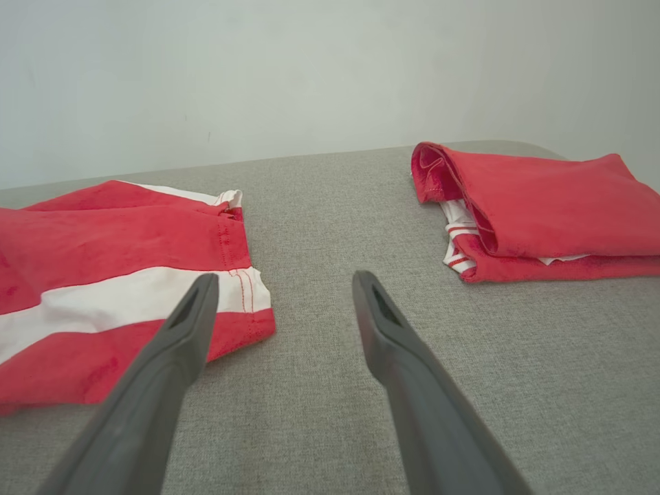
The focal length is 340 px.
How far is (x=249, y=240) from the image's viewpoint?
272 millimetres

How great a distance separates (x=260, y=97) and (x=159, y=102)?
17.1cm

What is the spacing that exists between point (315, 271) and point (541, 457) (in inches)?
6.26

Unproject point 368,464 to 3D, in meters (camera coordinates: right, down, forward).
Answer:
(0.018, 0.098, 0.147)

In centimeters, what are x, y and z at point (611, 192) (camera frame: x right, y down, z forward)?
(21.3, -4.2, 27.4)

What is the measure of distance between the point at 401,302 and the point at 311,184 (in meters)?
0.183

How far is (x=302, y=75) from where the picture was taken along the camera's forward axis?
57.1 centimetres

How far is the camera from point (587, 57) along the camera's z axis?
2.013 feet

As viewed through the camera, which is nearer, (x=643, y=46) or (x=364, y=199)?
(x=364, y=199)

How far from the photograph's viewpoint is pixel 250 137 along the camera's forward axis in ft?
1.995

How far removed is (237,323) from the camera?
18.5cm

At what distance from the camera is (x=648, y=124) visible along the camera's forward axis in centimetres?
68.8

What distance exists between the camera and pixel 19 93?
0.520 meters

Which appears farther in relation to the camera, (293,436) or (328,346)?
(328,346)

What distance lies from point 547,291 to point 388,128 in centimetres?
47.2

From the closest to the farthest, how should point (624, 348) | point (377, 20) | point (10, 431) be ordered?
point (10, 431)
point (624, 348)
point (377, 20)

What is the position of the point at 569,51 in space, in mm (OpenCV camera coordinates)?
(396, -325, 605)

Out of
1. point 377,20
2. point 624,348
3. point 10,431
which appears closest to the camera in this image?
point 10,431

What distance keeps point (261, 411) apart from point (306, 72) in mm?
548

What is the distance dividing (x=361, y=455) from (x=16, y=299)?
224 mm

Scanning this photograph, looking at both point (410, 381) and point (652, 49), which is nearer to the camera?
point (410, 381)

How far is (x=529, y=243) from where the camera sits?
0.224 meters

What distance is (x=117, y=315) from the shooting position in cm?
17.4
